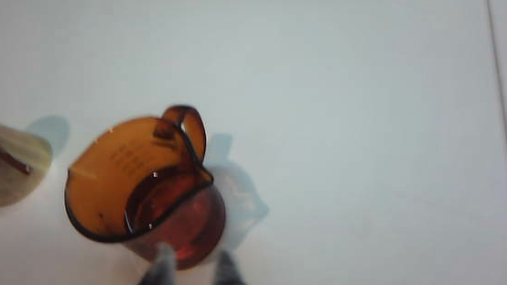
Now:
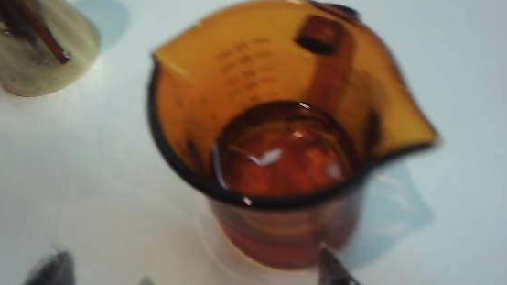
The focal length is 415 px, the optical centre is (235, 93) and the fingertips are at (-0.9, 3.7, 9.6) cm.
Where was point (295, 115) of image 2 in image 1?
[177, 172]
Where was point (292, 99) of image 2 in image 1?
[171, 164]
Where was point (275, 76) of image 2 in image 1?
[152, 155]
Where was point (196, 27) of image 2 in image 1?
[93, 145]
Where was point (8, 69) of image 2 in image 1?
out of view
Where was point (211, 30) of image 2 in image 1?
[102, 144]
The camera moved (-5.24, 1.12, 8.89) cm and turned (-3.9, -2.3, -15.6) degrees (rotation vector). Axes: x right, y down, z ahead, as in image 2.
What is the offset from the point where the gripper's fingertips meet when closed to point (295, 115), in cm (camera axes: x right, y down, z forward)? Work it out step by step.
In image 1: (177, 172)
Lens distortion: small
Without the rotation = (177, 172) rotated by (3.9, 2.3, 15.6) degrees = (179, 127)
Disparity in x = 179 - 295 = -116 px
Pixels from centre = 179 - 235 = -56 px
Depth = (focal length * move right - pixels from centre * move ahead) / disparity = (415 * (-5.24) - (-56) * 8.89) / (-116) = (-2174.6 - (-497.84)) / (-116) = -1676.76 / (-116) = 14.5 cm
Right of the camera = (x - centre x) * depth / focal length = (295 - 235) * 14.5 / 415 = 2.1 cm
Down from the camera = (y - centre y) * depth / focal length = (115 - 93) * 14.5 / 415 = 0.8 cm
Offset = (right, down, depth) - fingertips = (2.1, 0.8, 14.5) - (-0.9, 3.7, 9.6) = (3.0, -2.9, 4.9) cm
Between the fingers? no
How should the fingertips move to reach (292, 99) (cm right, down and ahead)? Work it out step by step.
In image 1: (171, 164)
Lens distortion: small
Without the rotation = (171, 164) rotated by (3.9, 2.3, 15.6) degrees = (176, 118)
Disparity in x = 176 - 292 = -116 px
Pixels from centre = 176 - 235 = -59 px
Depth = (focal length * move right - pixels from centre * move ahead) / disparity = (415 * (-5.24) - (-59) * 8.89) / (-116) = (-2174.6 - (-524.51)) / (-116) = -1650.09 / (-116) = 14.2 cm
Right of the camera = (x - centre x) * depth / focal length = (292 - 235) * 14.2 / 415 = 2.0 cm
Down from the camera = (y - centre y) * depth / focal length = (99 - 93) * 14.2 / 415 = 0.2 cm
Offset = (right, down, depth) - fingertips = (2.0, 0.2, 14.2) - (-0.9, 3.7, 9.6) = (2.9, -3.5, 4.6) cm
Between the fingers? no
